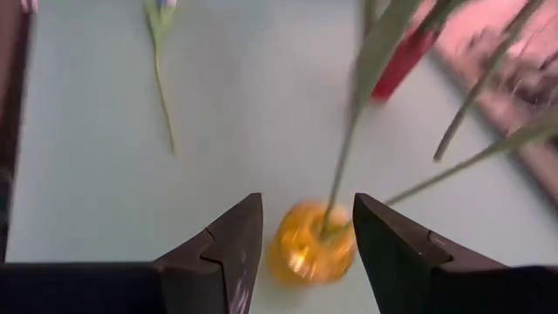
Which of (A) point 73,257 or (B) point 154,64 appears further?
(B) point 154,64

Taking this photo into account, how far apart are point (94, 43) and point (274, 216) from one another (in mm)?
335

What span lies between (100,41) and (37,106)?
0.416ft

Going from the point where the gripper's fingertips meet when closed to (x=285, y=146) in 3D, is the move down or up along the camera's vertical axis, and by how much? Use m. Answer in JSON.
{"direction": "up", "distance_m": 0.035}

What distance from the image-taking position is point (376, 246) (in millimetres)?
84

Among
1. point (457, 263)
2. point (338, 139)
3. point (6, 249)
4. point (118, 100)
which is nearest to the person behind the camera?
point (457, 263)

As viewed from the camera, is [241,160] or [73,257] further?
[241,160]

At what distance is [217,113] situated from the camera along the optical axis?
0.385 m

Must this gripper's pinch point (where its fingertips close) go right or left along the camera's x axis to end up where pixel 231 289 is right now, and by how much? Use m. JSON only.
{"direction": "left", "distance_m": 0.023}

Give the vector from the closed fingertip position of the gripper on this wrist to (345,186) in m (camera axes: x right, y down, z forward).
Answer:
(0.074, 0.019, 0.280)

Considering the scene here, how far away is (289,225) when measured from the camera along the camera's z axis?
23.7 centimetres

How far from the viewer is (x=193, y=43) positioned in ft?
1.420

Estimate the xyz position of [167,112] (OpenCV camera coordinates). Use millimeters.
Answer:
(-150, -60, 363)

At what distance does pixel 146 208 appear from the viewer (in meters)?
0.298

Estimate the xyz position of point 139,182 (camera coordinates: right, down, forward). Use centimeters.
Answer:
(-15.9, 2.6, 31.0)

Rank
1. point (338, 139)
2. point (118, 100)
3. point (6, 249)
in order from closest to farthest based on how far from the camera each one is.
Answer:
point (6, 249), point (118, 100), point (338, 139)

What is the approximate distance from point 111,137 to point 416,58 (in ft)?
1.440

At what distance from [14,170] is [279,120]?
30.1cm

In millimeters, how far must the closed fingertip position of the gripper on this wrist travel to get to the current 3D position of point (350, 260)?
149

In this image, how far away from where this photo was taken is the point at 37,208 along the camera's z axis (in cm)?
26.5

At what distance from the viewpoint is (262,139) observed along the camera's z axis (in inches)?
15.29

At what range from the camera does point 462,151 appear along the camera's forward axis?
50.3 cm

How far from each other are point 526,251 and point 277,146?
40.1 centimetres

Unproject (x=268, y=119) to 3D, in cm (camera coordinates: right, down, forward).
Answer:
(-2.3, -5.7, 40.9)

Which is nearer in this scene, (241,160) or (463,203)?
(241,160)

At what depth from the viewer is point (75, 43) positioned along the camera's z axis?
1.206 feet

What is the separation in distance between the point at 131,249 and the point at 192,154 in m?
0.124
